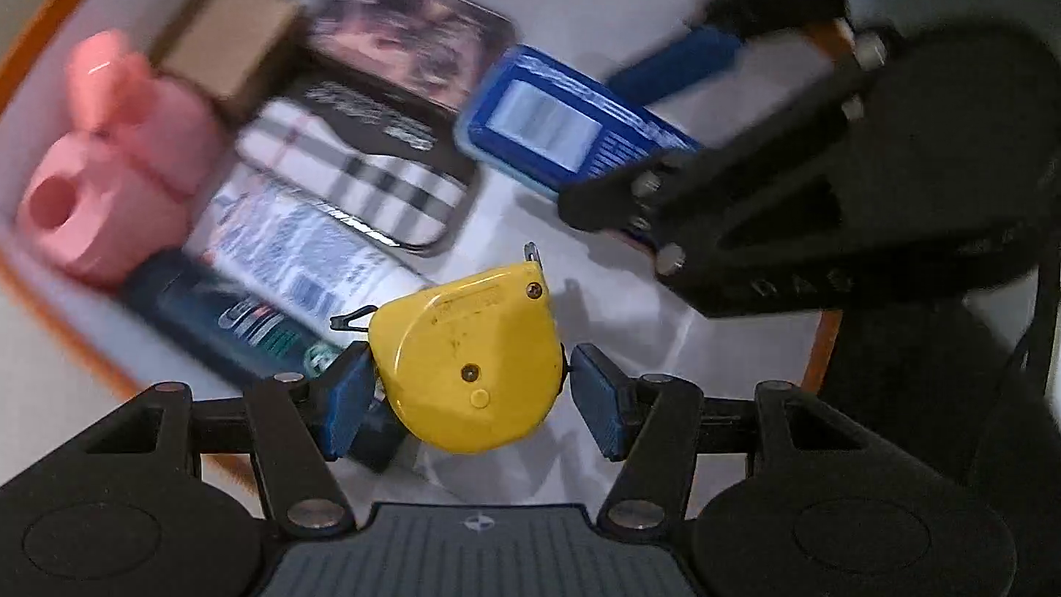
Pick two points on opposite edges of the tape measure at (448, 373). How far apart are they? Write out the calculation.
Physical size ≈ 4.4 cm
Edges: (387, 398), (556, 329)
Apparent size = √((556 − 387)² + (398 − 329)²) = 183 px
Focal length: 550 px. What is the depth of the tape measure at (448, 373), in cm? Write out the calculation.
Distance from the camera = focal length × physical size / apparent size = 550 × 4.4 / 183 = 13.2 cm
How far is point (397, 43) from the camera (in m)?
0.238
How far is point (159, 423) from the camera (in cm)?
7.9
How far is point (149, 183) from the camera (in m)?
0.210
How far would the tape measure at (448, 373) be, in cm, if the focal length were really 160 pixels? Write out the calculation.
Distance from the camera = focal length × physical size / apparent size = 160 × 4.4 / 183 = 3.8 cm
